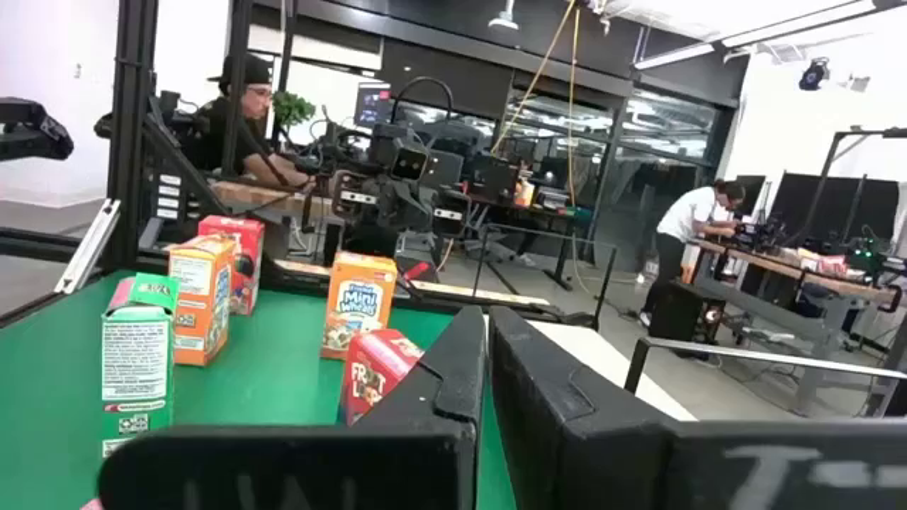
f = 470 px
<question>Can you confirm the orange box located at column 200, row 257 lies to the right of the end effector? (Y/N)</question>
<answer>N.</answer>
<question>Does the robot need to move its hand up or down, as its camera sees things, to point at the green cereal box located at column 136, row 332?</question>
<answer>Down.</answer>
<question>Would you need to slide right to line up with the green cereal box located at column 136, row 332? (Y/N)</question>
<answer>N.</answer>
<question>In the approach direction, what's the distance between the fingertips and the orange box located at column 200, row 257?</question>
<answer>~12.4 inches.</answer>
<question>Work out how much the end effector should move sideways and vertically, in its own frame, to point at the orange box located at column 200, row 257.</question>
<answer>Left: 9.9 inches; down: 4.1 inches.</answer>
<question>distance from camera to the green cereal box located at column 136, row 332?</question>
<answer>~11.5 inches.</answer>
